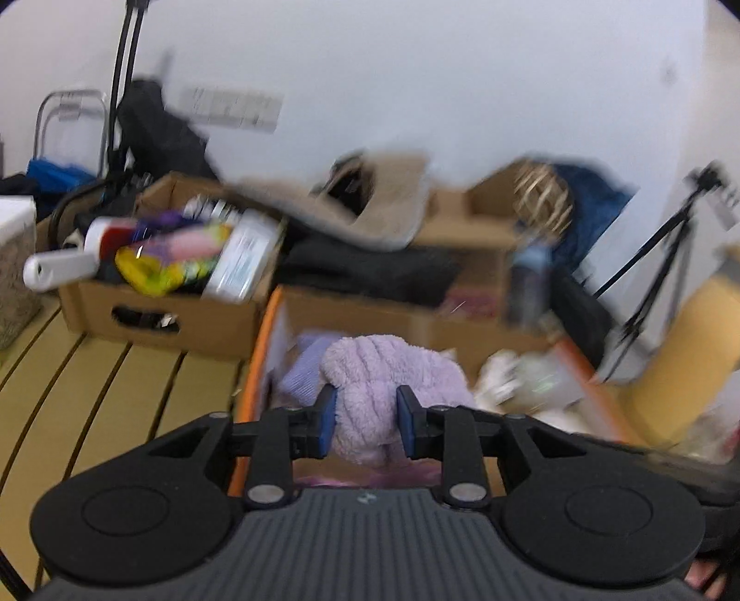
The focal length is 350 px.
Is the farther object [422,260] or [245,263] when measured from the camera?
[422,260]

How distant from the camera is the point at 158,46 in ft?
1.75

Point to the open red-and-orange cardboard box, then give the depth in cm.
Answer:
(258, 370), 21.3 cm

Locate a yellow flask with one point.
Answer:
(684,359)

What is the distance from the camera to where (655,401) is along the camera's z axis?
35.7cm

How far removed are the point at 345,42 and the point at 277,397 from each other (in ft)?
2.53

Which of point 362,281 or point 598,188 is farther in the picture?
point 598,188

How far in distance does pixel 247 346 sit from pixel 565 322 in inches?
18.46

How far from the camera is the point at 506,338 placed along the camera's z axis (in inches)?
13.96

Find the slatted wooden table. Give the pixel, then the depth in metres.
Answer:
(93, 384), 0.225 metres

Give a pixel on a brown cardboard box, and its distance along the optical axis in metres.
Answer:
(161, 309), 0.262 metres

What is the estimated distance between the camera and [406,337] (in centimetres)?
33.7

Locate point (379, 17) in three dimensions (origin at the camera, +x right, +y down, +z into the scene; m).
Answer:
(0.027, -0.674, 0.587)

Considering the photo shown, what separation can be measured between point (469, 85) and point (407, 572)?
917mm

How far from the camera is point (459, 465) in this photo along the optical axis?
0.07 m

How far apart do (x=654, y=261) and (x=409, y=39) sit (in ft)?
3.72

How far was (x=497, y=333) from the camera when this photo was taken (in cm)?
35.1

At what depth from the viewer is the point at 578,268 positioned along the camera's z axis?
76.3 cm

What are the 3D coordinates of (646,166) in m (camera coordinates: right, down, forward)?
(0.976, -0.499, 0.836)

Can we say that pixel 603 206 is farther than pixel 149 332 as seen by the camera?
Yes

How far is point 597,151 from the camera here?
0.81 m
